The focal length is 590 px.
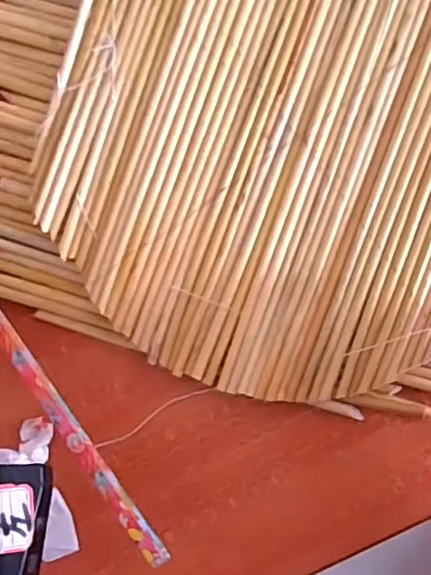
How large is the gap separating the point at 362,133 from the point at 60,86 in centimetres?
20.7

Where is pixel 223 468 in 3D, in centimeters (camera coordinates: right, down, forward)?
(0.7, 13.9, 43.2)

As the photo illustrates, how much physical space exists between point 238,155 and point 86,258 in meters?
0.128

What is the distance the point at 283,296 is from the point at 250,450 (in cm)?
11.7

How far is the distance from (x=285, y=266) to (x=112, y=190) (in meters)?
0.132

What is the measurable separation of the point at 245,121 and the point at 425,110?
121mm

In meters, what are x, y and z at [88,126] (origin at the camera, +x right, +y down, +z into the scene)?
(-0.083, -0.102, 0.450)

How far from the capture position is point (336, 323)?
411 mm

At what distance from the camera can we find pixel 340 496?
0.410m

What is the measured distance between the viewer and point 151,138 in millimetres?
446

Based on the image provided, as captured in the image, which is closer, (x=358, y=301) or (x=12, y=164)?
(x=358, y=301)

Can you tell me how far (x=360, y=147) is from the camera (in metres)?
0.424

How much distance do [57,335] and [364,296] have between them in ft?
0.748

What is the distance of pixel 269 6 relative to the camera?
1.472 feet

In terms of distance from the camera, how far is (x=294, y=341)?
415 mm

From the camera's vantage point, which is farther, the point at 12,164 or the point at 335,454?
the point at 12,164

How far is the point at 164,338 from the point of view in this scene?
43.1 cm

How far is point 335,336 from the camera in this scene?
41.1 cm

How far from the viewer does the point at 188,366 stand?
1.399ft

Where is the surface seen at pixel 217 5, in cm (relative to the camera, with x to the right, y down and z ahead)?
(0.5, -18.1, 45.3)
